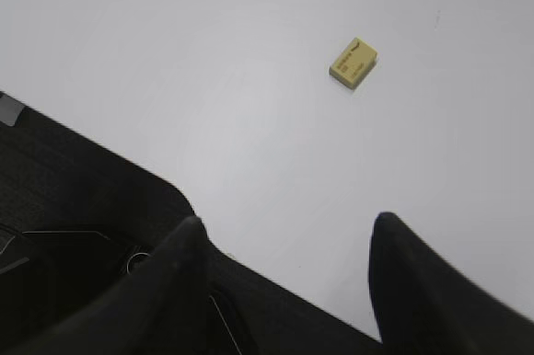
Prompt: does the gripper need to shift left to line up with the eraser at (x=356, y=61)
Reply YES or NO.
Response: NO

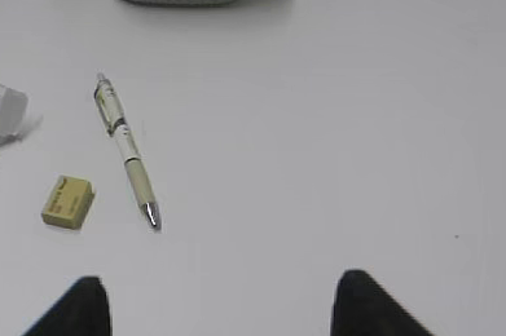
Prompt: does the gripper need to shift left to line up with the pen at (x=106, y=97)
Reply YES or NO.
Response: YES

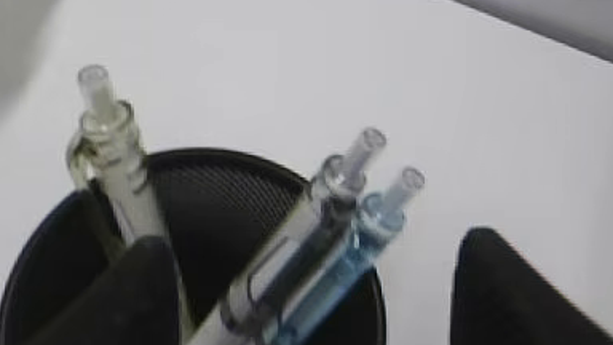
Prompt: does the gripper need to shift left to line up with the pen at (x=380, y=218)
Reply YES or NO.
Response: NO

